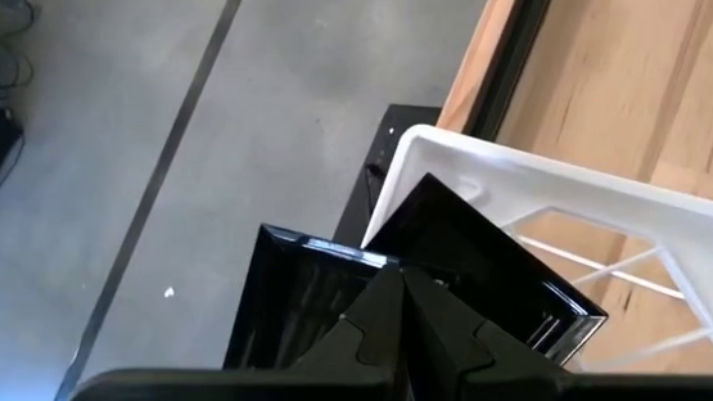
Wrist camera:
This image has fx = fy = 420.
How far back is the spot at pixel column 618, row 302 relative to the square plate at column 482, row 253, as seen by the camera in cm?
10.7
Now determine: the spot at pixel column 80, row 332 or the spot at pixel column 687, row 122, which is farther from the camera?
spot at pixel column 80, row 332
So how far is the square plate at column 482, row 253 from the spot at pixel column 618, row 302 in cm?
16.1
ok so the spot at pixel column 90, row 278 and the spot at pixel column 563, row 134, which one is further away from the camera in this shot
spot at pixel column 90, row 278
